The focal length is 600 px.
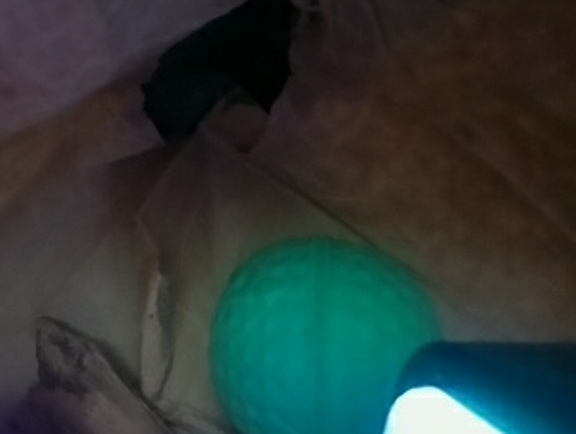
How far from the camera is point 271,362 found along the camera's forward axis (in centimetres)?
9.2

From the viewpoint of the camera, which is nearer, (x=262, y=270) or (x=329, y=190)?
(x=262, y=270)

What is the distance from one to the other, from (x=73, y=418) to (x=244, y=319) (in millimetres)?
37

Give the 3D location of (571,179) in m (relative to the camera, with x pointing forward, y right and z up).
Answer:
(0.101, 0.044, 0.006)

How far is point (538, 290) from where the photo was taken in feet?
0.435

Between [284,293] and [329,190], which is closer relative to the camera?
[284,293]

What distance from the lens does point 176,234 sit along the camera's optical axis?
0.401 ft

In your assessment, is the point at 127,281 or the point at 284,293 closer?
the point at 284,293

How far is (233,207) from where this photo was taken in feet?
0.419

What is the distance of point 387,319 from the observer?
0.311 feet

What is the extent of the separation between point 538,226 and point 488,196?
0.010m

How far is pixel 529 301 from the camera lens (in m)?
0.134

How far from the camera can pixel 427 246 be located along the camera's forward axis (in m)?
0.133

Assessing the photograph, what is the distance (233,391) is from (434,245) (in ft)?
0.189

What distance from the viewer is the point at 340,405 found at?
9.1cm

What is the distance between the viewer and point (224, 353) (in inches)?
3.86

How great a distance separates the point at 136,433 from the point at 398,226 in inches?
2.65

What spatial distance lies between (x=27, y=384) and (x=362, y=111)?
83 mm

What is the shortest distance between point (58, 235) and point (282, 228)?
0.047m

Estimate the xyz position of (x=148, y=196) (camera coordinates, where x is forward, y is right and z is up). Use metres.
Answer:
(0.122, -0.028, 0.004)

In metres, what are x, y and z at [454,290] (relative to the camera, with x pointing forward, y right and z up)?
(0.135, 0.035, -0.015)
